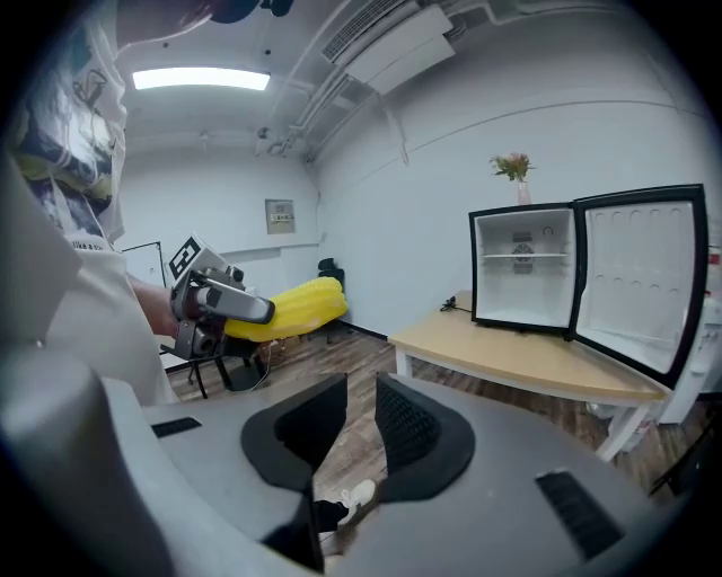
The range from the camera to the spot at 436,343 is 0.5m.
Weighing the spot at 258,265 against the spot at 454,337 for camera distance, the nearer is the spot at 454,337.
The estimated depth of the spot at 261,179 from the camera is 2.1m.
